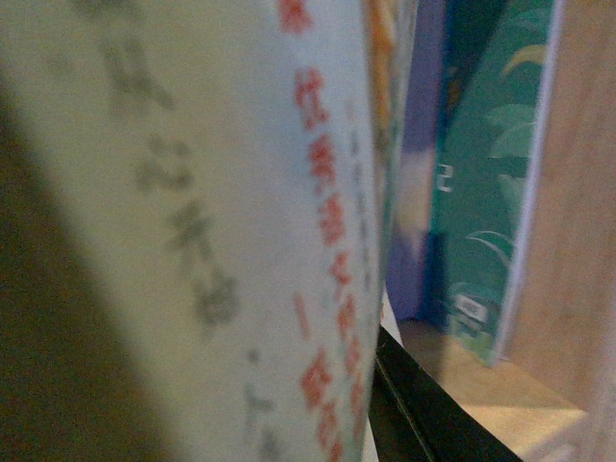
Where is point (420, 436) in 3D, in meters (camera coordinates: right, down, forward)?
(0.021, 0.037, 0.071)

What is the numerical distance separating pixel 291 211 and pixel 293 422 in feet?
0.122

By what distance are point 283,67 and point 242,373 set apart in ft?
0.167

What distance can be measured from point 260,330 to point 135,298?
0.068ft

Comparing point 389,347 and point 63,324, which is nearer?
point 63,324

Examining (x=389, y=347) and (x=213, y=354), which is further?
(x=389, y=347)

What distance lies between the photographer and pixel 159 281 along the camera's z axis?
59 mm

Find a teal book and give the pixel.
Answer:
(492,184)

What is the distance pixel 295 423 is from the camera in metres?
0.068

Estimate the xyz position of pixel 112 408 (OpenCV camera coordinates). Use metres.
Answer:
(-0.030, 0.027, 0.059)

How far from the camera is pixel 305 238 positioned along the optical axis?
0.069m

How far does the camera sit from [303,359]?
0.071 metres

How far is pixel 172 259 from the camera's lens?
0.059m

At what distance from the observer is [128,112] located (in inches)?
2.18

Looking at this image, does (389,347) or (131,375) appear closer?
(131,375)

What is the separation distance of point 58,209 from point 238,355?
0.035 meters

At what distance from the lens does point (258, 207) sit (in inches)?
2.48

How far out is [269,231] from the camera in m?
0.064
